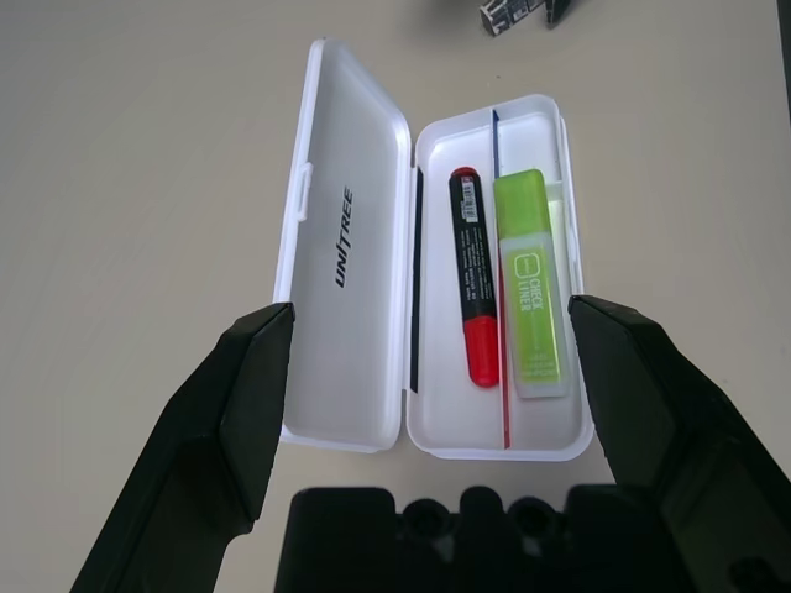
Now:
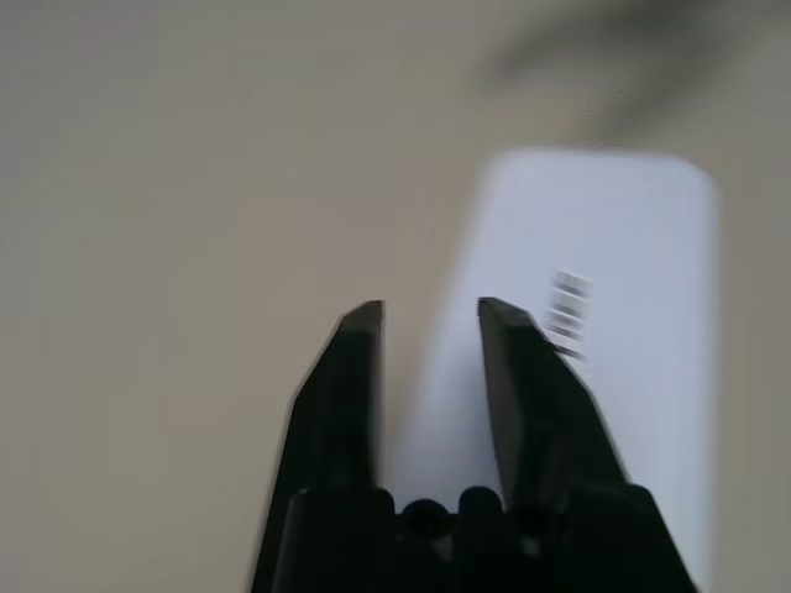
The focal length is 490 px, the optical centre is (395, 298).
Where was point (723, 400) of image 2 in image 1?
[601, 251]
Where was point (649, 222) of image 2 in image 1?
[535, 145]
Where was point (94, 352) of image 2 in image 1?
[197, 359]
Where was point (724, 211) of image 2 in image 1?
[585, 119]
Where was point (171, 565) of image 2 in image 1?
[298, 461]
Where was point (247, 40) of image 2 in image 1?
[210, 91]
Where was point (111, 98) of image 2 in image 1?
[126, 175]
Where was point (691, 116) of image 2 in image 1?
[552, 50]
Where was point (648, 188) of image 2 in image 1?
[530, 119]
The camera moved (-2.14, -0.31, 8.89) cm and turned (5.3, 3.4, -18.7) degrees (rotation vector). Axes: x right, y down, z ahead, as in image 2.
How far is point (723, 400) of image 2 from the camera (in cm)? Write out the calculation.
In image 1: (601, 251)
Lens distortion: small
Without the rotation = (601, 251) rotated by (-5.3, -3.4, 18.7) degrees = (565, 359)
Shift in x = 565 − 723 = -158 px
Pixels from centre = 565 − 395 = 170 px
Depth = (focal length × move right − pixels from centre × move ahead) / shift = (490 × (-2.14) − 170 × 8.89) / (-158) = (-1048.6 − 1511.3) / (-158) = -2559.9 / (-158) = 16.2 cm
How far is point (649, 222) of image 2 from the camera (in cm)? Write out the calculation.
In image 1: (535, 145)
Lens distortion: small
Without the rotation = (535, 145) rotated by (-5.3, -3.4, 18.7) degrees = (535, 241)
Shift in x = 535 − 649 = -114 px
Pixels from centre = 535 − 395 = 140 px
Depth = (focal length × move right − pixels from centre × move ahead) / shift = (490 × (-2.14) − 140 × 8.89) / (-114) = (-1048.6 − 1244.6) / (-114) = -2293.2 / (-114) = 20.1 cm
